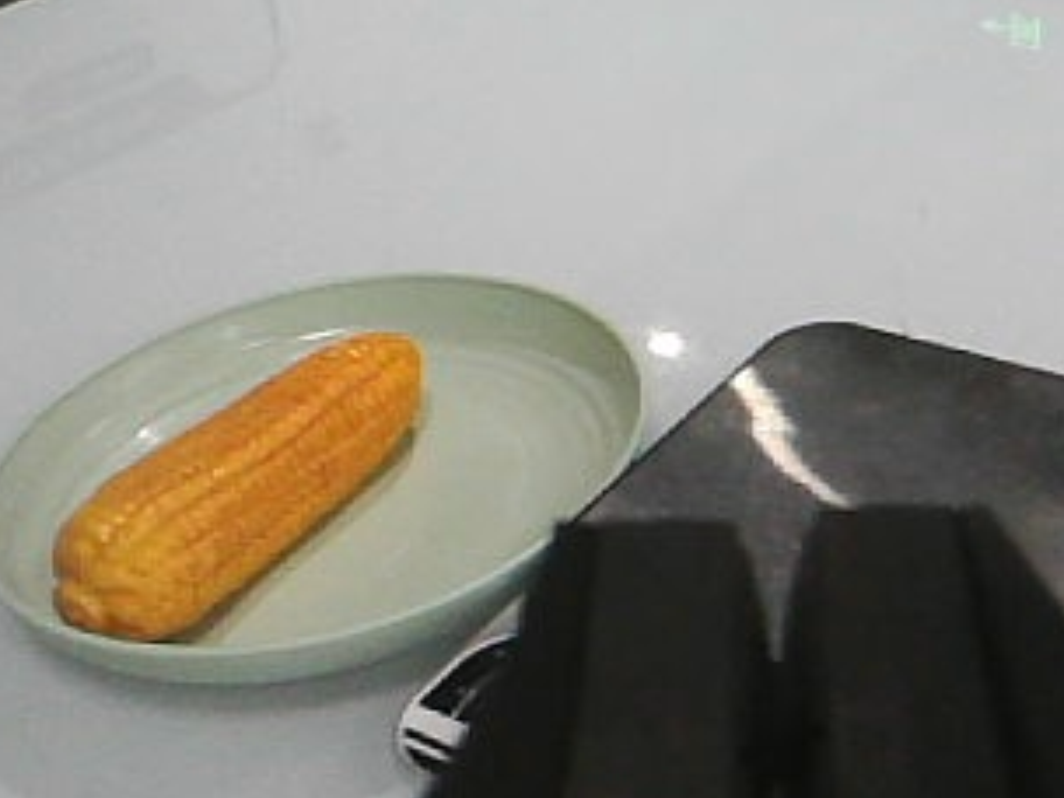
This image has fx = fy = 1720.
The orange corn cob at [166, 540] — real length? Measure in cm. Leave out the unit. 13.1
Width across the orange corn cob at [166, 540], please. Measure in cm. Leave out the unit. 4.3
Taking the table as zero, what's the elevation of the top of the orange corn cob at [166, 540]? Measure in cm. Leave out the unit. 4.5
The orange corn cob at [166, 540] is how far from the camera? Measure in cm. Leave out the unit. 46.3
